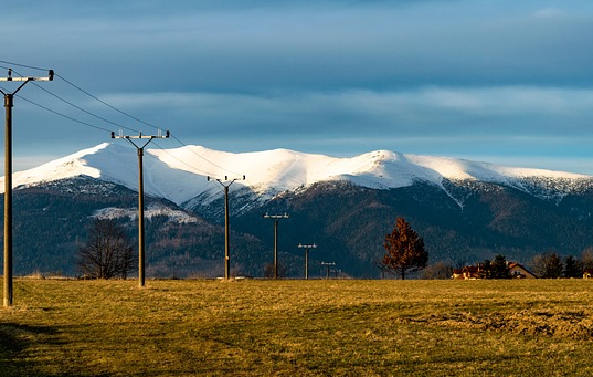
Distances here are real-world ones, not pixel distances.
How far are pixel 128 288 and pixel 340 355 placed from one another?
150 ft

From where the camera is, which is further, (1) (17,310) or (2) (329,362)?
(1) (17,310)

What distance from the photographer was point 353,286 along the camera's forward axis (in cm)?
7400

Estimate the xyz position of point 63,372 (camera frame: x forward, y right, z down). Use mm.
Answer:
(25713, -5991, 4714)

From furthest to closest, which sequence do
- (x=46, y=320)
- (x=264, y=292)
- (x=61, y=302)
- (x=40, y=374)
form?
(x=264, y=292) → (x=61, y=302) → (x=46, y=320) → (x=40, y=374)

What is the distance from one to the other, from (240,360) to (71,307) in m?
23.7

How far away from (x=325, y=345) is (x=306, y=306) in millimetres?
16699

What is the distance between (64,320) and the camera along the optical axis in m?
41.6

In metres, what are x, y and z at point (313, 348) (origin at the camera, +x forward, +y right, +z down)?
(29.18, 0.48, 4.67)

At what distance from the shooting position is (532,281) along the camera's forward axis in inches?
3108

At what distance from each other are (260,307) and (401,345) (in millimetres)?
18163

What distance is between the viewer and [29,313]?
45.0 m

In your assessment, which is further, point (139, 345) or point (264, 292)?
point (264, 292)

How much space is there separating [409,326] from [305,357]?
378 inches

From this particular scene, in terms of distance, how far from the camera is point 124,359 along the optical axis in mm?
27610

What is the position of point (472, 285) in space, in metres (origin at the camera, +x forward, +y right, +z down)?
(75.04, 13.15, 7.28)

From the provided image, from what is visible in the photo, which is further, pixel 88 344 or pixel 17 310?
pixel 17 310

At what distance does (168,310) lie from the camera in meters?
46.2

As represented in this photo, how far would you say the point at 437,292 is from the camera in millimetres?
62390

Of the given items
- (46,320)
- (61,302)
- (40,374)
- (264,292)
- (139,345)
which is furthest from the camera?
(264,292)

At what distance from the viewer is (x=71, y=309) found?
4782cm

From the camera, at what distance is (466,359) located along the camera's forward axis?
1032 inches

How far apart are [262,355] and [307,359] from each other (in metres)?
1.79
